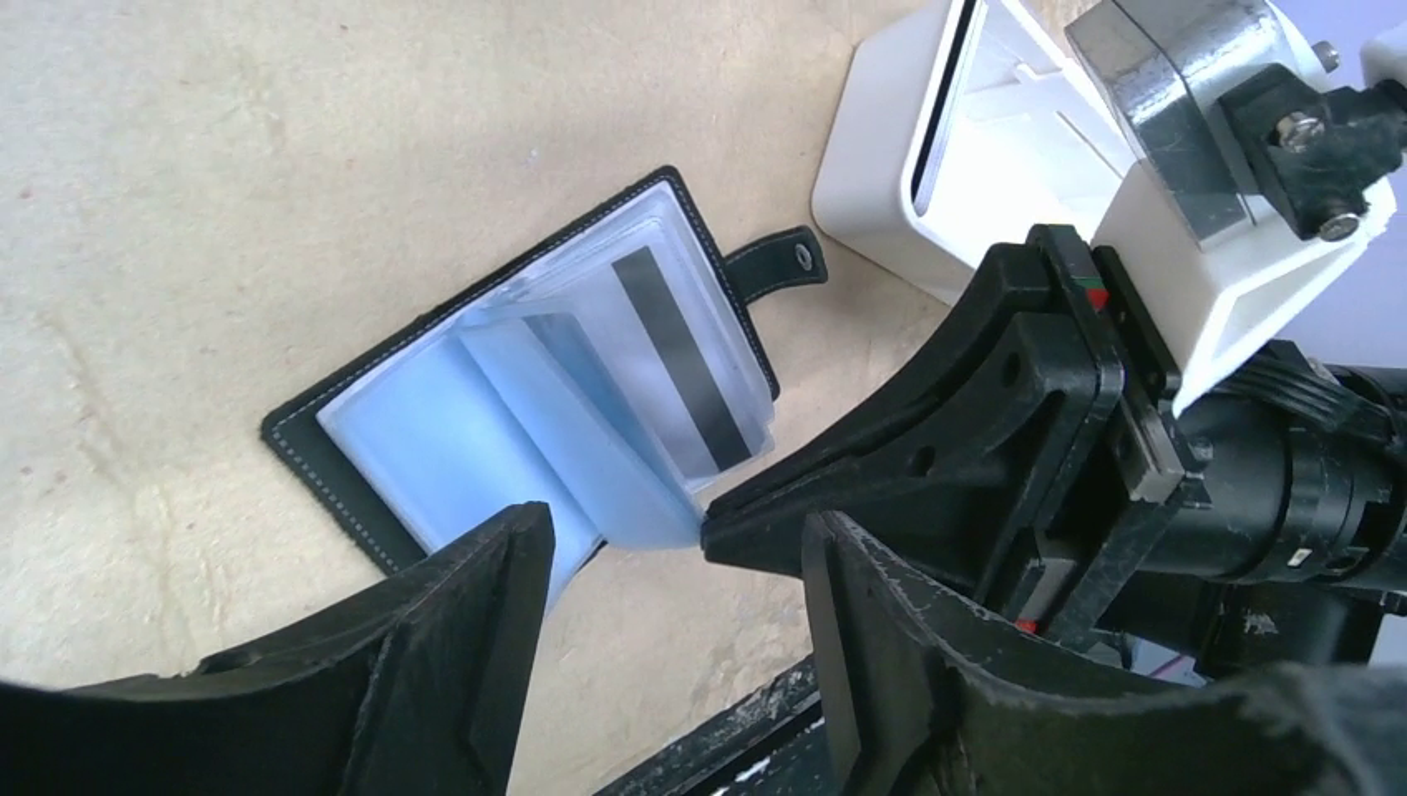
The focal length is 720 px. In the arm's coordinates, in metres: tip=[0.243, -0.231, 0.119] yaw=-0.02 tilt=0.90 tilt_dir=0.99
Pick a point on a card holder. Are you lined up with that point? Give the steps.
Card holder: at (573, 393)
Where the gripper would land if lowered vertically: (515, 446)
Gap right in the picture ≈ 0.012 m
Gap up in the picture ≈ 0.017 m
Picture right, in the arm's axes = (cos(yaw), sin(yaw)) = (cos(-0.02), sin(-0.02)) = (1.000, -0.020)
Picture up, in the arm's axes = (-sin(yaw), cos(yaw)) = (0.020, 1.000)
Move = gap right × picture right + gap up × picture up = 0.012 × (1.000, -0.020) + 0.017 × (0.020, 1.000) = (0.012, 0.017) m
New position = tip + move = (0.243, -0.231) + (0.012, 0.017) = (0.255, -0.214) m
Length of the move = √(0.012² + 0.017²) = 0.021 m
Lined up (within 0.02 m)? 0.021 ≥ 0.02, so no
